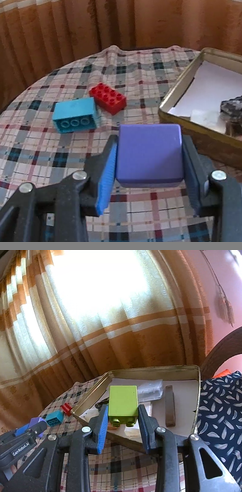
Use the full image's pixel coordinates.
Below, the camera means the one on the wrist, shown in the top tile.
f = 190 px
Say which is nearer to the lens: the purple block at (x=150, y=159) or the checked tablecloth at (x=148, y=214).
the purple block
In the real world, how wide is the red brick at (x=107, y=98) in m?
0.039 metres
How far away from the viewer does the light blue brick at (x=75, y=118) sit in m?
0.255 metres
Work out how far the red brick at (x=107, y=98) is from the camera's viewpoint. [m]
0.295 metres
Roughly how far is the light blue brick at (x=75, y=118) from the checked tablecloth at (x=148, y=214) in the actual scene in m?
0.165 metres
